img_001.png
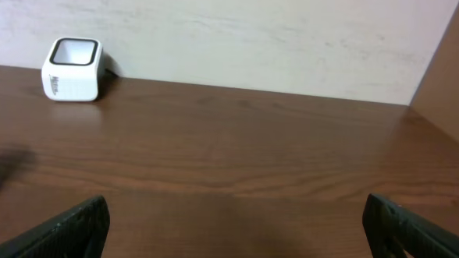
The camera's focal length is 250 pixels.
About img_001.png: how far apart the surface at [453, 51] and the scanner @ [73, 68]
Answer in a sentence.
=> Going straight from the surface at [453, 51] to the scanner @ [73, 68] covers 78 cm.
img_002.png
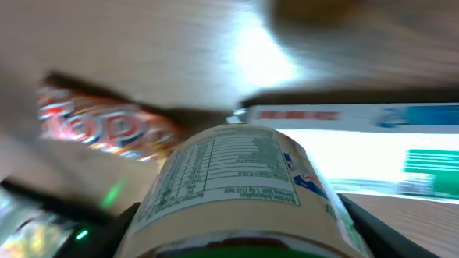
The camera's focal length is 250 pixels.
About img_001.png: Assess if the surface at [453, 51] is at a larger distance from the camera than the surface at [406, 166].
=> yes
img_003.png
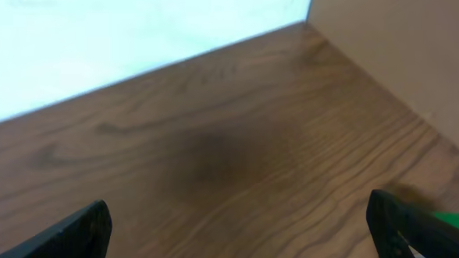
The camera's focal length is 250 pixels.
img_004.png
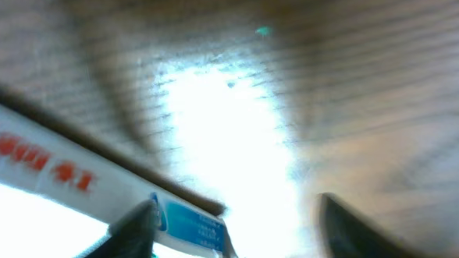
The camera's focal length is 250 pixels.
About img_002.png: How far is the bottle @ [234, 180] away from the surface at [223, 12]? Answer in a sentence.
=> The estimated distance from the surface at [223, 12] to the bottle @ [234, 180] is 10 cm.
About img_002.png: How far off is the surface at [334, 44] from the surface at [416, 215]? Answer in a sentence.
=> Measured point to point, the surface at [416, 215] and the surface at [334, 44] are 16 cm apart.
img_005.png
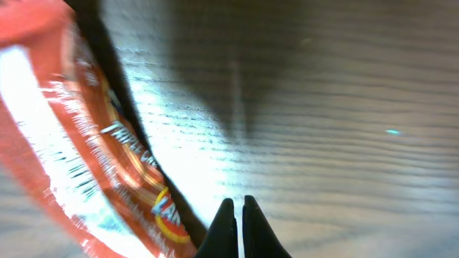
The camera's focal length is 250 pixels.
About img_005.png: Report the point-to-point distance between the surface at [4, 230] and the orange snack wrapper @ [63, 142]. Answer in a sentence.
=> The surface at [4, 230] and the orange snack wrapper @ [63, 142] are 9 cm apart.
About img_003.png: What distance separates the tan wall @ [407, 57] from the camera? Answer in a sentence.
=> The estimated depth of the tan wall @ [407, 57] from the camera is 35 cm.
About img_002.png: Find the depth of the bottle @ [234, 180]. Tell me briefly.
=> The bottle @ [234, 180] appears at a camera distance of 6 cm.
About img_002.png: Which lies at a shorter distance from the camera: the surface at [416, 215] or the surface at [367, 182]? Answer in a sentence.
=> Out of the surface at [416, 215] and the surface at [367, 182], closest to the camera is the surface at [367, 182].
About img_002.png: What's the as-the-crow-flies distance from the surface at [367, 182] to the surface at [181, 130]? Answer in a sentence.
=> The estimated distance from the surface at [181, 130] to the surface at [367, 182] is 14 cm.
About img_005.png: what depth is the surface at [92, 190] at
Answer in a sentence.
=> The surface at [92, 190] lies at roughly 9 cm from the camera.
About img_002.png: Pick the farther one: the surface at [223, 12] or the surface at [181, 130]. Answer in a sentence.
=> In terms of distance to the camera, between the surface at [223, 12] and the surface at [181, 130] the larger belongs to the surface at [181, 130].
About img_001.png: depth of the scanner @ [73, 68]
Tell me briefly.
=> The depth at the scanner @ [73, 68] is 44 cm.
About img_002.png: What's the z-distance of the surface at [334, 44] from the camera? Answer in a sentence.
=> Relative to the camera, the surface at [334, 44] sits at a depth of 12 cm.
